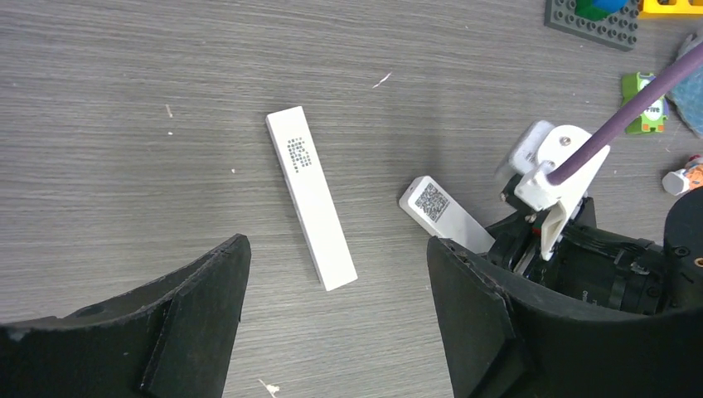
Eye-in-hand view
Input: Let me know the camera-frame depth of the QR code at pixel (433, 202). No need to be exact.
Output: 0.33m
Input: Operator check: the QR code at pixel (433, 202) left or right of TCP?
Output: right
